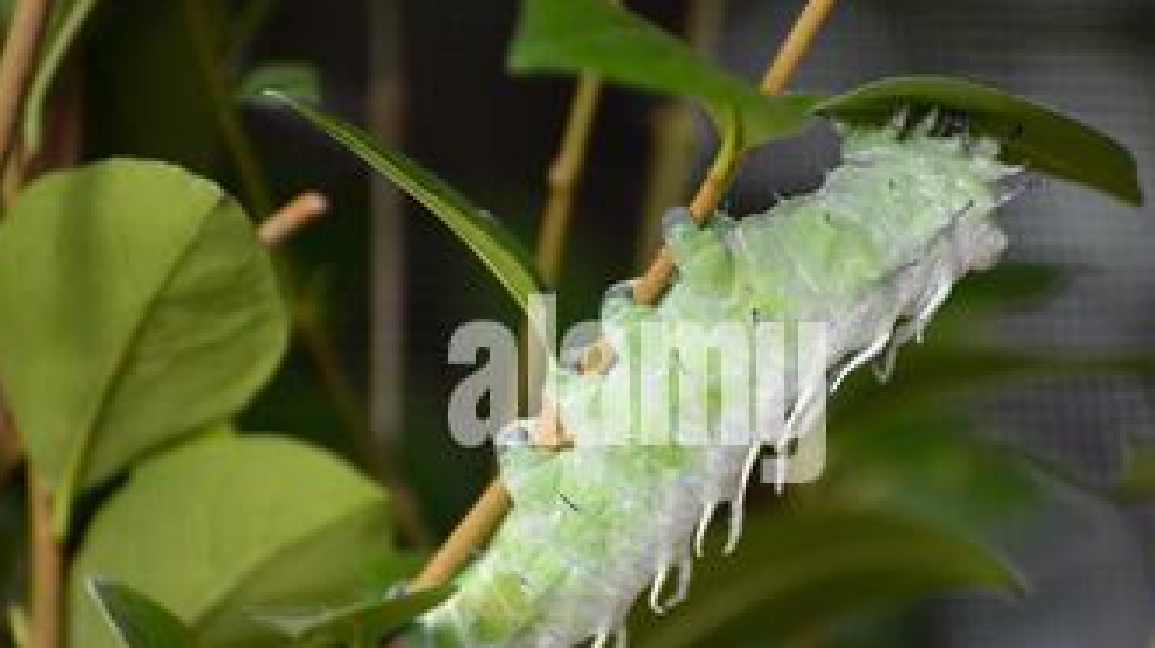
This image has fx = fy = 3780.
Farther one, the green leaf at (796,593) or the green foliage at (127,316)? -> The green leaf
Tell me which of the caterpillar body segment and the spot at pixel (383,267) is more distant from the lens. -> The spot at pixel (383,267)
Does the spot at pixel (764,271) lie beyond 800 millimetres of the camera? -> Nope
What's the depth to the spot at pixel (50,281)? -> 471 millimetres
